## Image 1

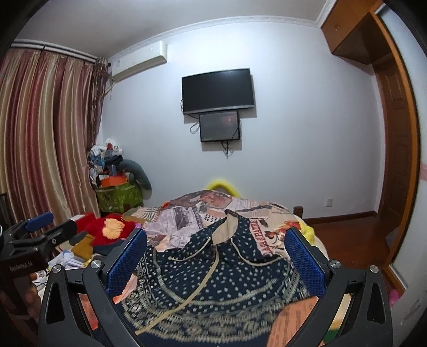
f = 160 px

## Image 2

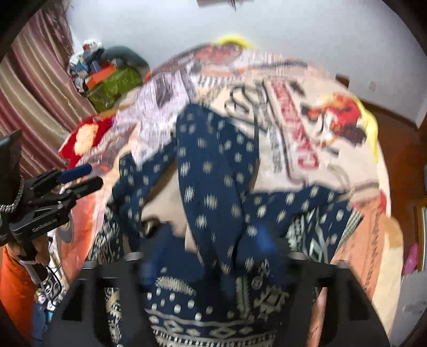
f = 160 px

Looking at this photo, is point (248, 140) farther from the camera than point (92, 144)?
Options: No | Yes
No
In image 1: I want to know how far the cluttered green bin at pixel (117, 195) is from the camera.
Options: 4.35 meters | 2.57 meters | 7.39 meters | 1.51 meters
1.51 meters
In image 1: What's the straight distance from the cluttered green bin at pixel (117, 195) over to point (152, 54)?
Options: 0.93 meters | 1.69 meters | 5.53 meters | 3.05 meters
1.69 meters
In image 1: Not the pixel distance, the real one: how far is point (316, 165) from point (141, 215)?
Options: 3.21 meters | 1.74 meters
1.74 meters
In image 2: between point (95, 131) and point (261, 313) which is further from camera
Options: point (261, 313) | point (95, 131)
point (95, 131)
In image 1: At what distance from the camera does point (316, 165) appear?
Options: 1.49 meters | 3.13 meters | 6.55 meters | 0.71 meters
1.49 meters
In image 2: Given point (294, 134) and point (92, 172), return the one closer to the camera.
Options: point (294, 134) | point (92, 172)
point (294, 134)
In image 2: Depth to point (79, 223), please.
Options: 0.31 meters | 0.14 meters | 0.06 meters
0.31 meters
